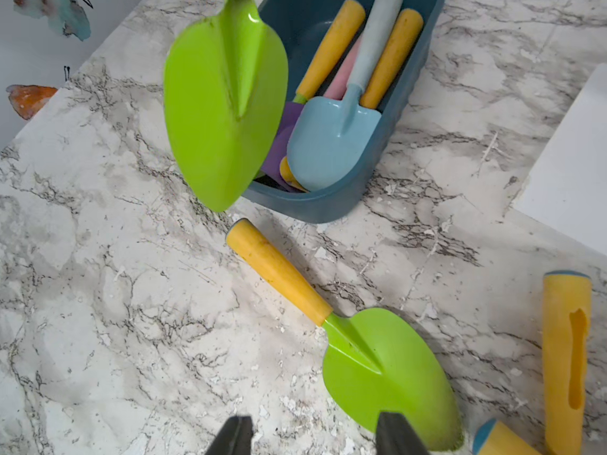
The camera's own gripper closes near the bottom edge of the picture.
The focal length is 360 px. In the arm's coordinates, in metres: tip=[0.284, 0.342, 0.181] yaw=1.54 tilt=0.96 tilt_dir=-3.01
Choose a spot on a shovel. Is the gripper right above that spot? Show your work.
Shovel: pixel (225, 100)
Where the gripper would land: (360, 436)
Error right in the image ≈ -0.048 m
Error up in the image ≈ 0.143 m
Image right, in the arm's axes = (cos(yaw), sin(yaw)) = (cos(1.54), sin(1.54)) = (0.031, 1.000)
Image up, in the arm's axes = (-sin(yaw), cos(yaw)) = (-1.000, 0.031)
Move = error right * image right + error up * image up = -0.048 * (0.031, 1.000) + 0.143 * (-1.000, 0.031) = (-0.144, -0.044) m
Target = tip + move = (0.284, 0.342) + (-0.144, -0.044) = (0.140, 0.298) m
Distance to move = sqrt((-0.144)^2 + (-0.044)^2) = 0.151 m
Lined up (within 0.02 m)? 0.151 >= 0.02, so no
